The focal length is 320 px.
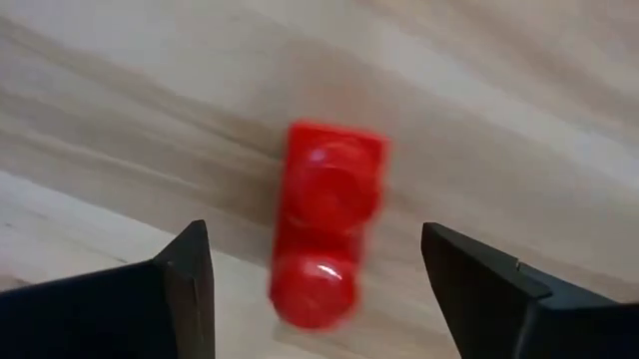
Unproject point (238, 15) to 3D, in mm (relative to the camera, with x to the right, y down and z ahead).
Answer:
(-29, -55, 107)

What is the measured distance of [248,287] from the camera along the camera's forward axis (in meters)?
0.136

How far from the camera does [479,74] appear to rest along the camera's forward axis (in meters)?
0.113

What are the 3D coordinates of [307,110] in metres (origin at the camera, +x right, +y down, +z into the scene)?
(-0.007, -0.025, 0.116)

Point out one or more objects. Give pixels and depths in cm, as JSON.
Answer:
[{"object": "red two-stud block", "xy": [324, 224], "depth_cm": 8.9}]

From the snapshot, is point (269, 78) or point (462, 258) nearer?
point (462, 258)

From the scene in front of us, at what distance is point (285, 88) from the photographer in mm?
114

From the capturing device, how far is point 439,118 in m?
0.117

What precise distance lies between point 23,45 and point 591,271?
0.760ft

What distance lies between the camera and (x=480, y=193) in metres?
0.125

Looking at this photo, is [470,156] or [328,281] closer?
[328,281]

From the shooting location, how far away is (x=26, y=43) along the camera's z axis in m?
0.109

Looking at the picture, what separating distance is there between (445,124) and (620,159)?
69 millimetres

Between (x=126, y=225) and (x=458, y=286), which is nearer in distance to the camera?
(x=458, y=286)

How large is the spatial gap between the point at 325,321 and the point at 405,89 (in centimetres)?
8.1

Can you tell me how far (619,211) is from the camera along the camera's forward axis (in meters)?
0.127

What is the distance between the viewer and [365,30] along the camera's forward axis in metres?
0.109

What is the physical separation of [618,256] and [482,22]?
112mm
